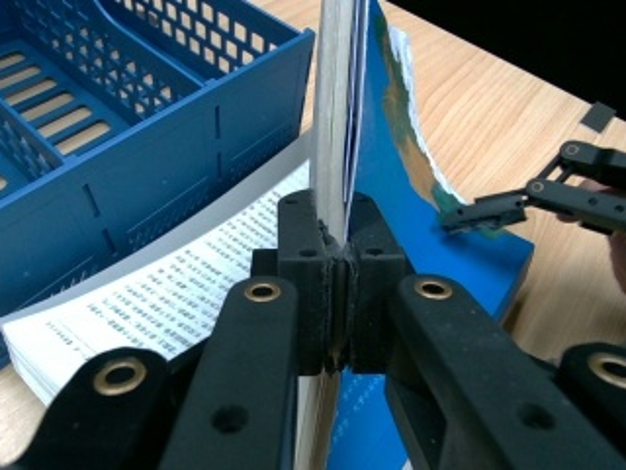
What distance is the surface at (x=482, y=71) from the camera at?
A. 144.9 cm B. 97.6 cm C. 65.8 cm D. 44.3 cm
D
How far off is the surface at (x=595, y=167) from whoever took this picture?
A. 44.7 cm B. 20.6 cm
B
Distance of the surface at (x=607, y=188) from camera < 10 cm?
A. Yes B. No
B
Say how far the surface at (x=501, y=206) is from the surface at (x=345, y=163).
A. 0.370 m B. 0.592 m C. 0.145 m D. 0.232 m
C
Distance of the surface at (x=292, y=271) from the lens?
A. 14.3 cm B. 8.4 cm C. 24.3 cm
B
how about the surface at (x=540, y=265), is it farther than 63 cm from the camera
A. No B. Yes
A
